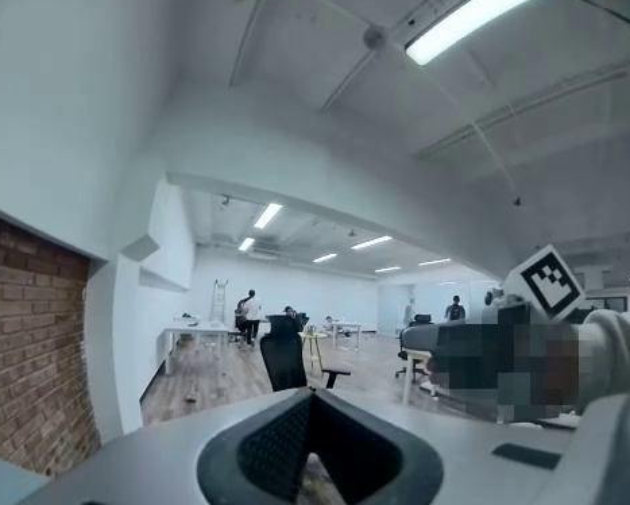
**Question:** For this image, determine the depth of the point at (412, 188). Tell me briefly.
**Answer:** The camera depth at the point at (412, 188) is 8.9 feet.

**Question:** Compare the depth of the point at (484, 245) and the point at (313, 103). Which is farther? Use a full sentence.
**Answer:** When the point at (484, 245) and the point at (313, 103) are compared by camera distance, the farther is the point at (484, 245).

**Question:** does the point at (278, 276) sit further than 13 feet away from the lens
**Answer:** Yes

